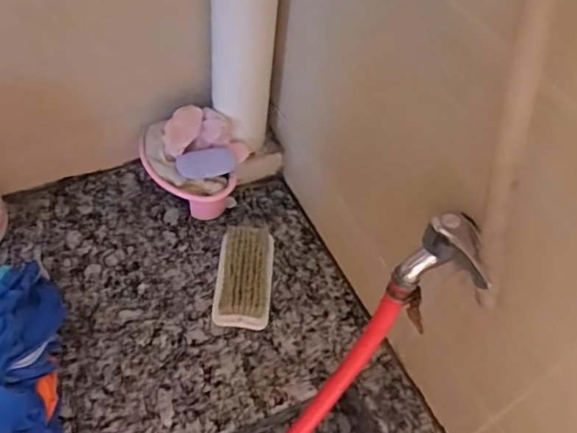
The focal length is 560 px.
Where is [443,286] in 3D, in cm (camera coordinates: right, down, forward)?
(14.3, 6.5, 53.1)

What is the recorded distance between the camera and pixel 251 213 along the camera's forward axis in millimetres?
778

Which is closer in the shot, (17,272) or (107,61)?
(17,272)

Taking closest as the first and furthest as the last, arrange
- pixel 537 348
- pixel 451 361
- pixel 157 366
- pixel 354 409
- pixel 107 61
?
1. pixel 537 348
2. pixel 451 361
3. pixel 157 366
4. pixel 107 61
5. pixel 354 409

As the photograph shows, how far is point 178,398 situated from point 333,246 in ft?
0.899

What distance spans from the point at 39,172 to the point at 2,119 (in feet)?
0.314

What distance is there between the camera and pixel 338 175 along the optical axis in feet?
2.399

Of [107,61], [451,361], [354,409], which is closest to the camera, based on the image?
[451,361]

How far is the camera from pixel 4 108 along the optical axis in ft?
2.126

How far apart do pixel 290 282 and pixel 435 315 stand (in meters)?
0.212

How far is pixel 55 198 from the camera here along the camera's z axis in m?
0.753

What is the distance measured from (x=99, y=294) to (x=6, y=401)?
169 mm

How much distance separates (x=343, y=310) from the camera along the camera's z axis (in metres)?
0.701

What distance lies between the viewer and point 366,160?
27.73 inches

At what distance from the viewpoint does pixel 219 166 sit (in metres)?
0.713

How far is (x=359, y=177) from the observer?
2.342 ft

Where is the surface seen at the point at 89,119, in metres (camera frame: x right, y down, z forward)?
(-0.262, -0.127, 0.716)

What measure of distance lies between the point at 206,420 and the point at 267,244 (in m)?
0.224

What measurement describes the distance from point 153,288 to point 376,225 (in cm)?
28.9

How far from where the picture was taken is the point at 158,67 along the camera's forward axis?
72.8 centimetres

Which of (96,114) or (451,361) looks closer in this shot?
(451,361)

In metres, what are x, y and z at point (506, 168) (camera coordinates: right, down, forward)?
(0.133, -0.030, 0.350)
